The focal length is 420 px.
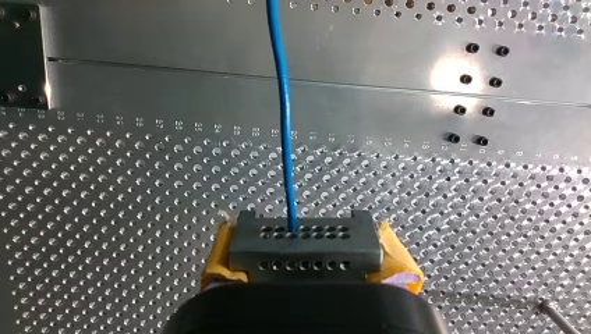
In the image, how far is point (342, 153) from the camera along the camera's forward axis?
1.465 feet

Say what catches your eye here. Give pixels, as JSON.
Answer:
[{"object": "cable", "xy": [283, 105]}, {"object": "grey perforated block", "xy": [307, 241]}]

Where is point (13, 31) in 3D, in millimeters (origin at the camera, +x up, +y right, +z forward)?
(143, -274, 405)

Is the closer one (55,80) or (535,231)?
(55,80)

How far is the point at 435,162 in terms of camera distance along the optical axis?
0.45 meters

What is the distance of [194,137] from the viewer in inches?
17.33

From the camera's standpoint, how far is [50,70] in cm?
41.9

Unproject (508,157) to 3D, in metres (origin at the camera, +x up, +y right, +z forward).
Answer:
(0.022, 0.224, 0.449)

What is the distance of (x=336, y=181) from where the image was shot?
45.5 cm

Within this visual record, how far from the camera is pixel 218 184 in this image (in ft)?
1.50

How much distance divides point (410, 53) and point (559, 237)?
0.27 m

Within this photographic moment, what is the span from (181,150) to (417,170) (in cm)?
25.3

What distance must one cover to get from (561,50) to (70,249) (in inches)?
22.09

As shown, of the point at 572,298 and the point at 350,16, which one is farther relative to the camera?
the point at 572,298

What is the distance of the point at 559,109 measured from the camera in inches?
17.03

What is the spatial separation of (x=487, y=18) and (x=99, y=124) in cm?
40.0

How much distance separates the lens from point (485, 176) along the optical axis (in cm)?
45.4
